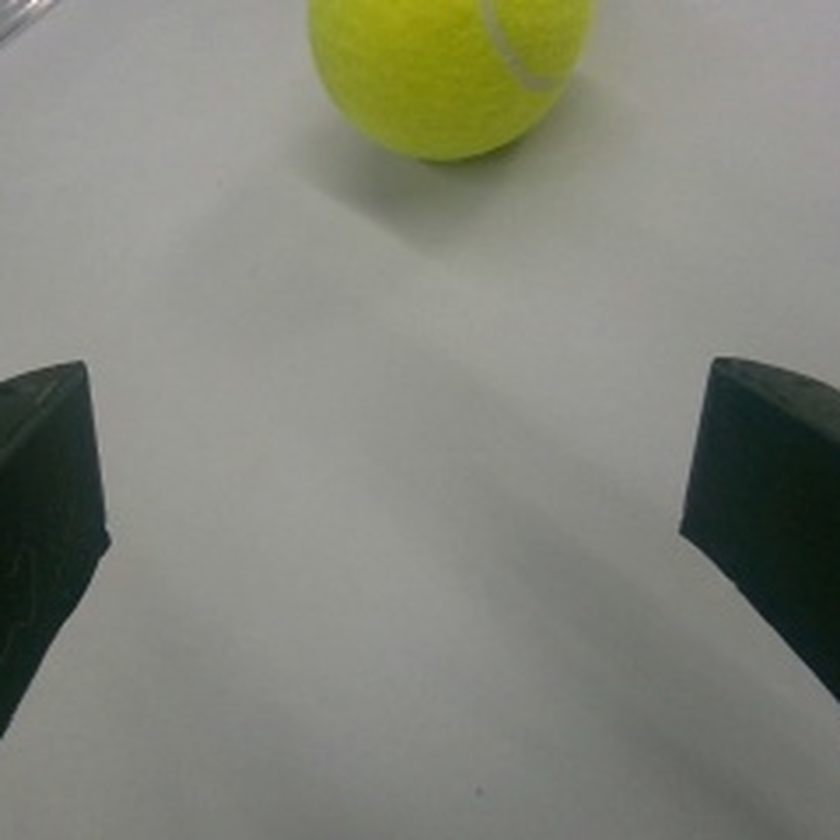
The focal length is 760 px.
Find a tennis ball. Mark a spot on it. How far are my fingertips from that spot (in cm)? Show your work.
Where the fingertips would meet: at (401, 463), depth ≈ 11.2 cm
Tennis ball: at (453, 71), depth ≈ 16.2 cm
Forward = object depth - fingertip depth = 16.2 - 11.2 = 5.0 cm
Right of the fingertips ≈ 1.5 cm
Down from the fingertips ≈ -8.1 cm
Total distance = sqrt(forward^2 + right^2 + down^2) = sqrt(5.0^2 + 1.5^2 + (-8.1)^2) = 9.6 cm
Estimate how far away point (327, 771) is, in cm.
14.6
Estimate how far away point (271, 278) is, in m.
0.206
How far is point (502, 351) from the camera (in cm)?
17.6
